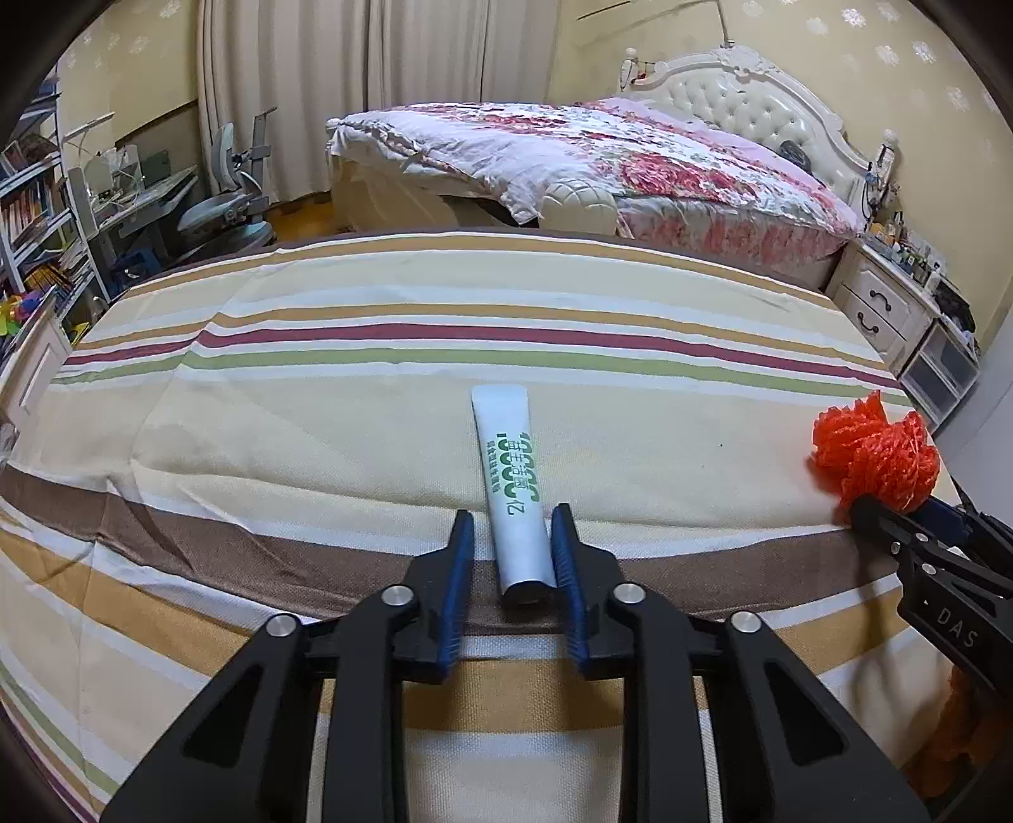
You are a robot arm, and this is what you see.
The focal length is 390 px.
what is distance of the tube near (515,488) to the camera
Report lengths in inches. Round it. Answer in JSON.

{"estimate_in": 5}

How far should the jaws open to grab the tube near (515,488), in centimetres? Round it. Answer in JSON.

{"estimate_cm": 2}

